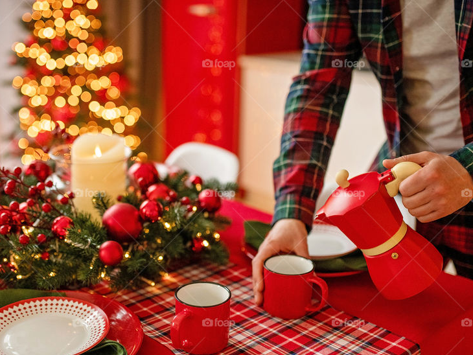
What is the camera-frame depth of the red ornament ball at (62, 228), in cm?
100.6
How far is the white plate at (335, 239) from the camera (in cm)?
119.0
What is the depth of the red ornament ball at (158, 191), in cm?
117.6
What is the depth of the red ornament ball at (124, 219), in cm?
103.7
